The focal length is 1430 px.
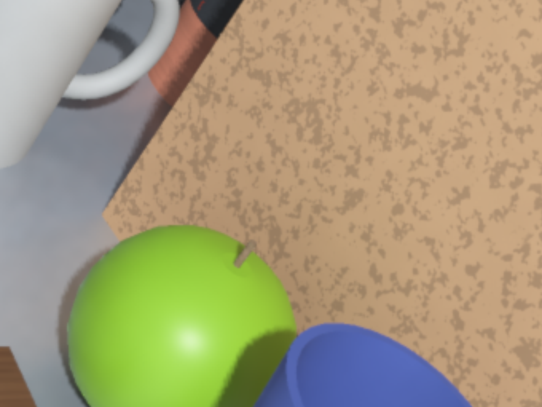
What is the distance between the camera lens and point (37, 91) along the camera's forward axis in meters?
0.51

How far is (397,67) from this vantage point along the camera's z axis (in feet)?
1.49

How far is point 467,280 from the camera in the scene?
43.7 cm

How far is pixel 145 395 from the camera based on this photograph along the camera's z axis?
0.43 meters

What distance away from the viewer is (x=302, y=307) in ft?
1.58

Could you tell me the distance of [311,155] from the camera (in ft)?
1.57

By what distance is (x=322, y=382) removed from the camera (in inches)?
15.67

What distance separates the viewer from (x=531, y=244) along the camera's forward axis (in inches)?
16.59

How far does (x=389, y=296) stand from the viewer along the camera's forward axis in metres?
0.46
